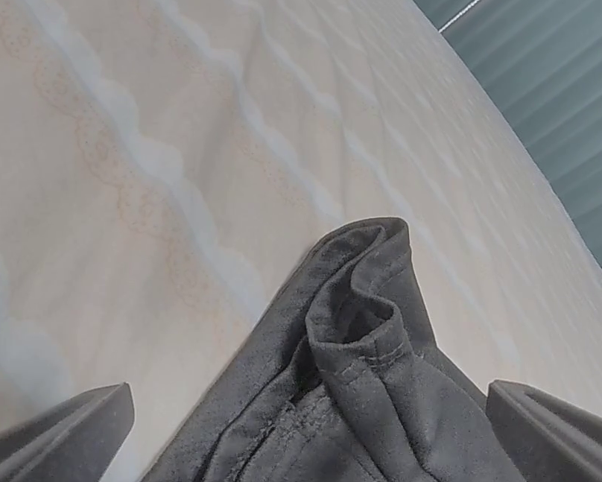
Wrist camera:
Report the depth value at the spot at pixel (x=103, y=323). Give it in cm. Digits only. 10.5
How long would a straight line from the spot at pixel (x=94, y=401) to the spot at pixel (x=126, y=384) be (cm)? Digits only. 1.5
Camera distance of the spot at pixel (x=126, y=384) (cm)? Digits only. 9.6
